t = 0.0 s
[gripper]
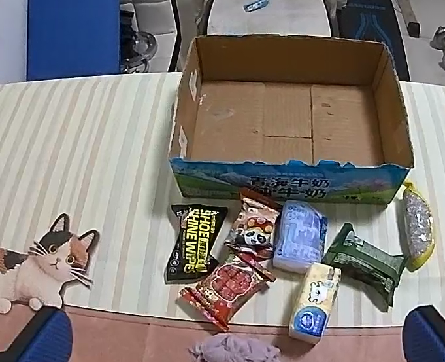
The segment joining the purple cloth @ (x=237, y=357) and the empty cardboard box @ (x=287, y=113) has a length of 40.7 cm.
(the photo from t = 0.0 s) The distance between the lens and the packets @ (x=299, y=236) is 54.2 cm.
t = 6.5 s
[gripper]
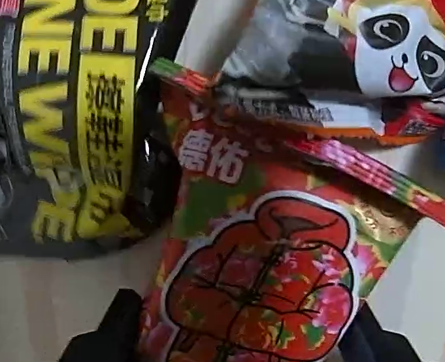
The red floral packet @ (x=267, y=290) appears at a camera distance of 8.9 cm.
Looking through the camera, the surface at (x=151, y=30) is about 9.0 cm away.
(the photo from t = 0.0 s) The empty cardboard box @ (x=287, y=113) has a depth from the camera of 68.2 cm.
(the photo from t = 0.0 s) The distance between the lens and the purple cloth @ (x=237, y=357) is 47.9 cm.
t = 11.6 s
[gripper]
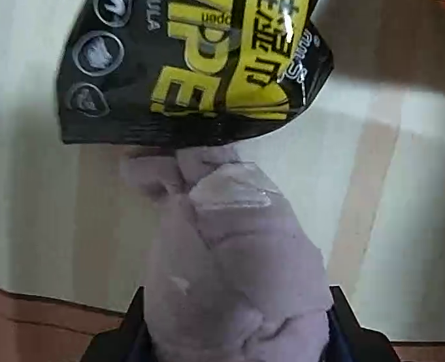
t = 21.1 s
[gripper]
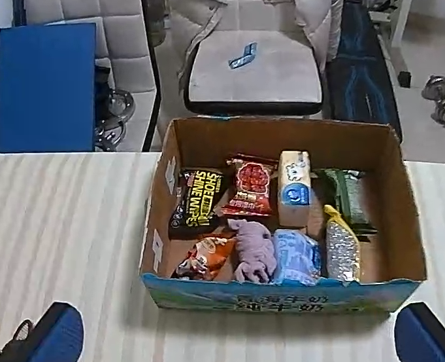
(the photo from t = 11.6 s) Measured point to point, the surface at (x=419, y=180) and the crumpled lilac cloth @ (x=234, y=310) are 7.2 cm apart.
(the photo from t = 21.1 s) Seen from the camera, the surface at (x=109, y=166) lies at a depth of 67.3 cm.
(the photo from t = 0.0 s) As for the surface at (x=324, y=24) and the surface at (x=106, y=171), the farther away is the surface at (x=324, y=24).
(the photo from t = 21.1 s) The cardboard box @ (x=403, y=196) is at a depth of 50.0 cm.
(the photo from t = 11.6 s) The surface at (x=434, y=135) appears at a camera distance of 11.1 cm.
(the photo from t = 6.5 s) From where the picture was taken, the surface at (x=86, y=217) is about 10.3 cm away.
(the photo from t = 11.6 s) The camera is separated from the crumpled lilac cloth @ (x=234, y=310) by 8.3 cm.
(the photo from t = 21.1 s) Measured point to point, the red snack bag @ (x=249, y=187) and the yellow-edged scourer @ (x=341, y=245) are 15.8 cm apart.
